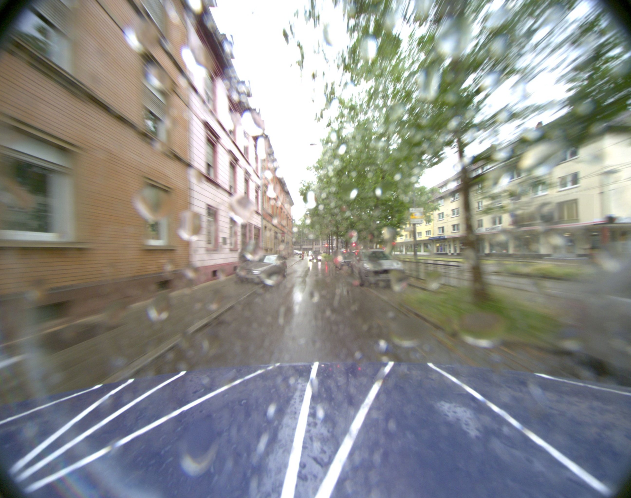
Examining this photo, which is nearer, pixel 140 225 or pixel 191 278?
pixel 140 225

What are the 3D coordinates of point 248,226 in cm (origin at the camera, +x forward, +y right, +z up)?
(1619, -500, 182)

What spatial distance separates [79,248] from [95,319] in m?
1.52

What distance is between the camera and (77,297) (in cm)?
436

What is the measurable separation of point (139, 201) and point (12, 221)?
7.61 ft

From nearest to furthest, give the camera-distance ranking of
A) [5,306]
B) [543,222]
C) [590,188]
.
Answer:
1. [5,306]
2. [590,188]
3. [543,222]

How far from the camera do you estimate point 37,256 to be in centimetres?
376

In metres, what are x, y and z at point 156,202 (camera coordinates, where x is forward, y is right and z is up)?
(6.99, -5.06, 1.55)

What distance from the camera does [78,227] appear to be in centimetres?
448

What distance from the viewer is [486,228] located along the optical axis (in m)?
31.0

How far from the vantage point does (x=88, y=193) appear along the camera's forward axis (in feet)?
15.5

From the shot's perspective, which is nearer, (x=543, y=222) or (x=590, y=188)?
(x=590, y=188)

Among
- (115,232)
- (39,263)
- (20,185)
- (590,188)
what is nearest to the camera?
(39,263)

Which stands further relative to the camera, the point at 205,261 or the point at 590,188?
the point at 590,188

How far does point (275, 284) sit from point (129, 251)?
236 inches

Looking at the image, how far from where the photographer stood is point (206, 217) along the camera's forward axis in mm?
10110

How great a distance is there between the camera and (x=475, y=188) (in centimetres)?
457

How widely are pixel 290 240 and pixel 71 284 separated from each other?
40392 mm

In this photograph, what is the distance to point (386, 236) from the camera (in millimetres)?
12787

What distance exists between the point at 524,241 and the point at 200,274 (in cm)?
3647

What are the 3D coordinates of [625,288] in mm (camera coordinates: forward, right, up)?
(1611, 2246, -271)

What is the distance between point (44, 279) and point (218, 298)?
4.02 meters

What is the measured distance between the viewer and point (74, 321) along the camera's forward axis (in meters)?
4.30
